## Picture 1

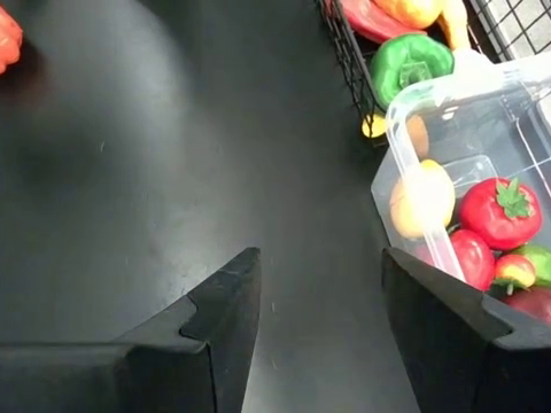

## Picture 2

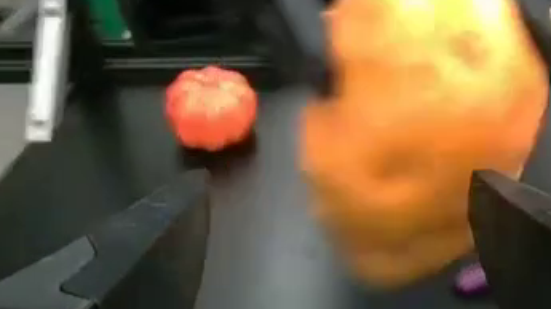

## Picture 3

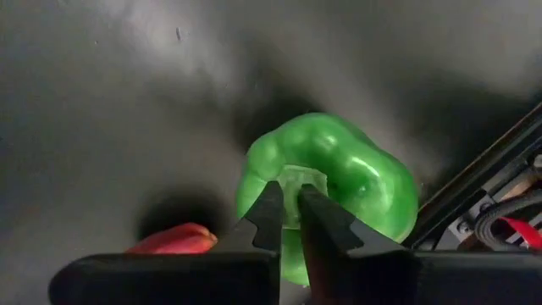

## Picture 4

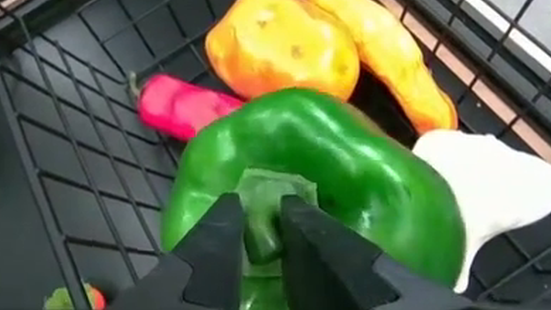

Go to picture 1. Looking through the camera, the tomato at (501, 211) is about 12.6 inches away.
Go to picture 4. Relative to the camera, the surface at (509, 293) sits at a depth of 9.3 inches.
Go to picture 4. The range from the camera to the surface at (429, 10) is 10.9 inches.
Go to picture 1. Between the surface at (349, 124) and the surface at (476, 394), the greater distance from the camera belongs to the surface at (349, 124).
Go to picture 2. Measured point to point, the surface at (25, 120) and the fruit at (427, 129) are 20.7 inches apart.
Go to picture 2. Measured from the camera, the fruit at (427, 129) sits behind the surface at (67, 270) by 1.6 inches.
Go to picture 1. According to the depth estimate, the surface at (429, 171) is 13.4 inches from the camera.
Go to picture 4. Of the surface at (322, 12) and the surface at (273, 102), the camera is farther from the surface at (322, 12).
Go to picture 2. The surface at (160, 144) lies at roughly 19.5 inches from the camera.
